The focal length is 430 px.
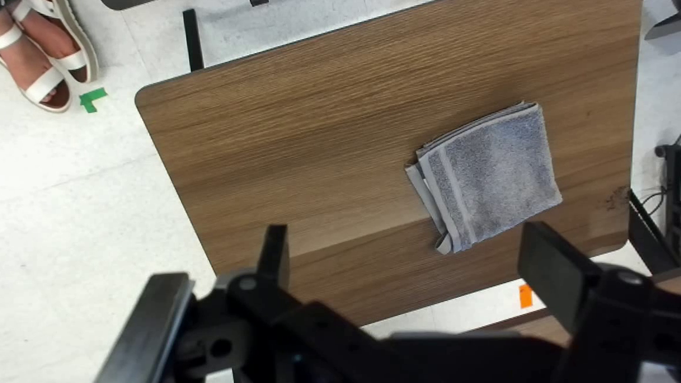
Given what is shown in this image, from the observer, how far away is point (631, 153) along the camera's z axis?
65.2 cm

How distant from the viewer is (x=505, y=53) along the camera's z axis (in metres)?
0.555

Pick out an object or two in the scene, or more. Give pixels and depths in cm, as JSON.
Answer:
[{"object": "towel", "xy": [495, 169], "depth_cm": 62.0}, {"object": "table", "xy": [309, 137], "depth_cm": 56.7}]

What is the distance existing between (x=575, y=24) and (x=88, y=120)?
3.744ft

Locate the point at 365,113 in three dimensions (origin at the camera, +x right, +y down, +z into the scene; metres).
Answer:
(0.033, -0.103, 0.564)

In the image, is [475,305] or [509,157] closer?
[509,157]

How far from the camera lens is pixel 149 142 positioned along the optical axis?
1.196m

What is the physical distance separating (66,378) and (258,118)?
1.525 meters

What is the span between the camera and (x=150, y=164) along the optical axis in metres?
1.224

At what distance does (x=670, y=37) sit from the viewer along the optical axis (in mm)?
1080

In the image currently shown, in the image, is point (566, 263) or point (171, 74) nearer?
point (566, 263)

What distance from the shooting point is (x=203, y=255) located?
137.5cm

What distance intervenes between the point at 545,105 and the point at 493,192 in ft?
0.456

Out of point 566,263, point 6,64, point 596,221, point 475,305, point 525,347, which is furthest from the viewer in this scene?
point 475,305

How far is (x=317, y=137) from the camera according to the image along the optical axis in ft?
1.865

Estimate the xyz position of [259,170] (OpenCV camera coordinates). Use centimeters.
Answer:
(-10.8, -2.9, 57.5)

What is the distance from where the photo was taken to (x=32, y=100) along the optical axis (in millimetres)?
1015

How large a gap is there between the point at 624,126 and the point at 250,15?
2.801 ft
